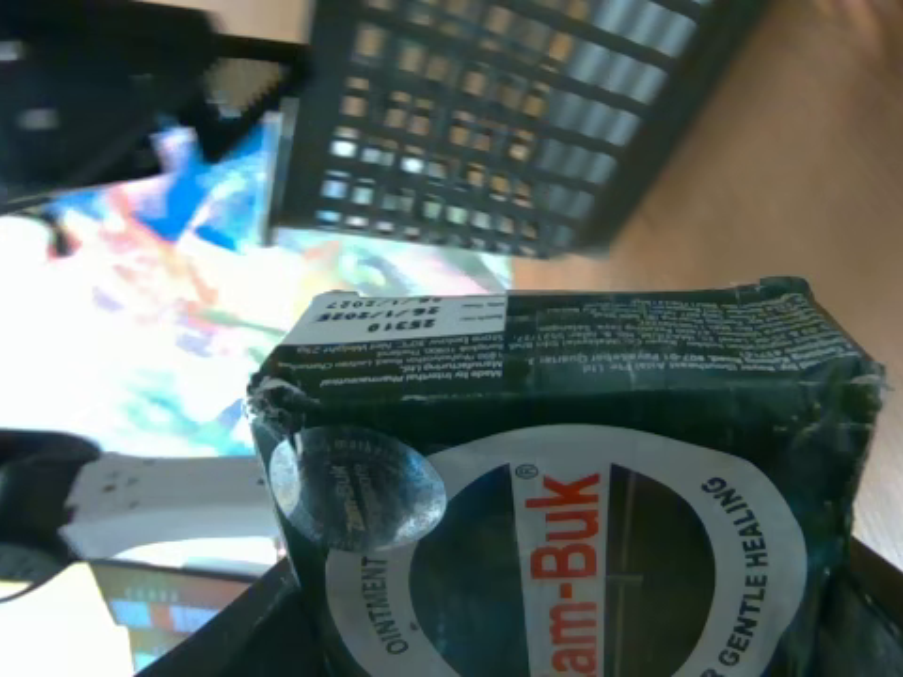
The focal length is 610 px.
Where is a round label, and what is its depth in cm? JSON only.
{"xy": [610, 553], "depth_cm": 6.8}
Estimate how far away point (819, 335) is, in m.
0.068
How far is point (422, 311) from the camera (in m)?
0.075
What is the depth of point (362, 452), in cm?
6.2
